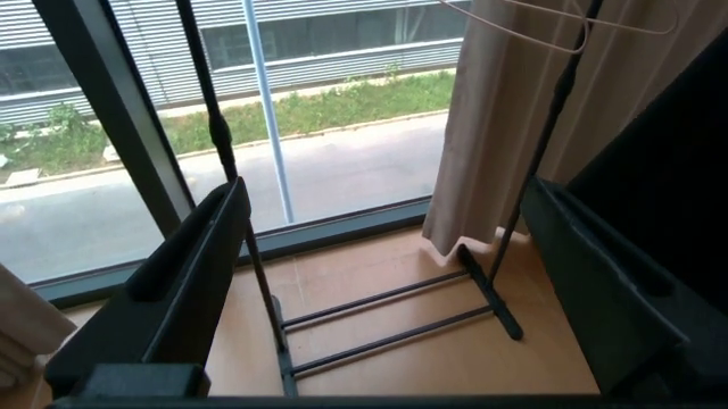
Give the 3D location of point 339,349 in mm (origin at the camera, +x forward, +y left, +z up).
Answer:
(1180, 72, -468)

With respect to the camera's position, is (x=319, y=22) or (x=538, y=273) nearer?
(x=319, y=22)

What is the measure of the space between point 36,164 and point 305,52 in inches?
31.85

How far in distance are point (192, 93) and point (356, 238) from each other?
80.5 cm

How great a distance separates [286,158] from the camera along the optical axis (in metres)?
1.306

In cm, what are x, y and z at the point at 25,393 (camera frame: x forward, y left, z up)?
(108.2, 99.4, -56.5)

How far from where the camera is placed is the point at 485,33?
881 mm

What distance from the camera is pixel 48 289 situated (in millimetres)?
1292

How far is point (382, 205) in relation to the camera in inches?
62.10

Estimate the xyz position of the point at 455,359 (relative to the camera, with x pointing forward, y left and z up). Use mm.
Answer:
(1157, -293, -492)

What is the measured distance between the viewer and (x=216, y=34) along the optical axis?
3.177 feet

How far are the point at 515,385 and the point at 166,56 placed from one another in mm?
1344

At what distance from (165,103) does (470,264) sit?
115.7 cm

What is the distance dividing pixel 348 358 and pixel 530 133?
2.890ft

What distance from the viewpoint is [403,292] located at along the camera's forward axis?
1.335m

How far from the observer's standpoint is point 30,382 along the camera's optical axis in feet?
3.611

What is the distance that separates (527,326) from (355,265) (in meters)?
0.638

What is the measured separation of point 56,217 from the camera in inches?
44.74

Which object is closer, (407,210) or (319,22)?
(319,22)

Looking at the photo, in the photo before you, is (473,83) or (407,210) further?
(407,210)

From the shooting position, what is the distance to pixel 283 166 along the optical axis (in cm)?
131.2
